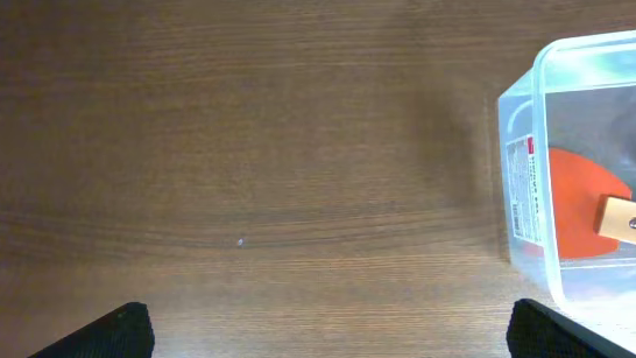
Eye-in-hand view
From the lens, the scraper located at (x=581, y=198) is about 316 mm away.
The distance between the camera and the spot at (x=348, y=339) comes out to 351 mm.
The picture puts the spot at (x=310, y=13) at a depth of 367 mm.
